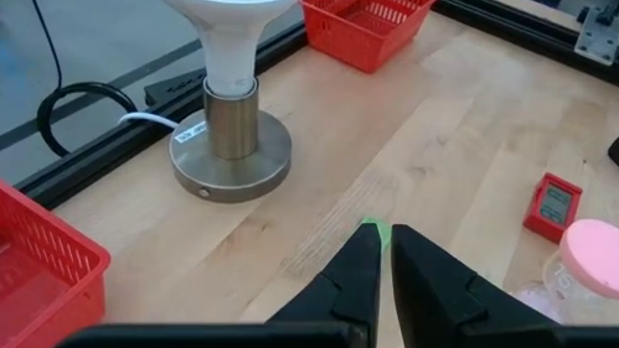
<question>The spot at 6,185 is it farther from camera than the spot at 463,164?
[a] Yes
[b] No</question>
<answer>b</answer>
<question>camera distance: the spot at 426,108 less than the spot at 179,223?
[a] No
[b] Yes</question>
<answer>a</answer>
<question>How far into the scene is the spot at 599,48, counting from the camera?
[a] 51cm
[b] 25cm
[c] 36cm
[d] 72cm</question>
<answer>a</answer>
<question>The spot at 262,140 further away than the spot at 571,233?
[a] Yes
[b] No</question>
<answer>a</answer>
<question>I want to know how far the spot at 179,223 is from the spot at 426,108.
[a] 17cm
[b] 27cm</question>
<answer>b</answer>
